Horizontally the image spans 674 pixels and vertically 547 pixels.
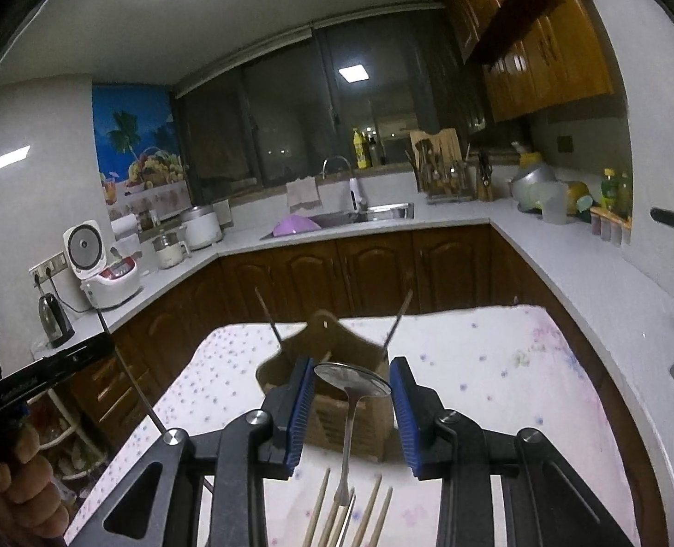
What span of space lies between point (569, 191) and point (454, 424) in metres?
1.279

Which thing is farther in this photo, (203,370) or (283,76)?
(283,76)

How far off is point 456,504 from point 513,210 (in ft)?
4.556

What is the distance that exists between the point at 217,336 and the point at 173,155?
2032 mm

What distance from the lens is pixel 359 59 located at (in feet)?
5.070

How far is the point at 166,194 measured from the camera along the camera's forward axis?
1.920 m

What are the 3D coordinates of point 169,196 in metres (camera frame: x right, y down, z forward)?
(-1.349, -0.636, 1.947)

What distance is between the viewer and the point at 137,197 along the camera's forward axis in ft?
5.356

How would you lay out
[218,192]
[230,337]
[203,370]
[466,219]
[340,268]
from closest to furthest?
[203,370] < [230,337] < [466,219] < [340,268] < [218,192]

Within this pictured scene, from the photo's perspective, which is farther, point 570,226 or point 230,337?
point 570,226

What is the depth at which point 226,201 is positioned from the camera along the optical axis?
1.982 metres

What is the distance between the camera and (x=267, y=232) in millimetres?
1716

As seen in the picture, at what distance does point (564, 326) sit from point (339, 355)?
0.479m

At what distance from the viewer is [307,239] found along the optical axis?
134.7cm

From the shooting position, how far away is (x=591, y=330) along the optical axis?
0.329 m

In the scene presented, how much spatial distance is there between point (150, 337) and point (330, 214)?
49.74 inches

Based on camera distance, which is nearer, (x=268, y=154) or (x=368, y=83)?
(x=368, y=83)

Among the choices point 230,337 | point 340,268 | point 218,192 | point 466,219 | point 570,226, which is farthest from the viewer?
point 218,192

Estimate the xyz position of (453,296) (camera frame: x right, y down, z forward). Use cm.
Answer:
(55.3, 10.3, 126.8)

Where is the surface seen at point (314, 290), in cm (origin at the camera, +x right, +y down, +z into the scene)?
(-11.5, 8.4, 145.2)

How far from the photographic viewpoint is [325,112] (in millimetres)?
1753

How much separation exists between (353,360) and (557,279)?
512 mm

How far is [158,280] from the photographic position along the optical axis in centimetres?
125.8
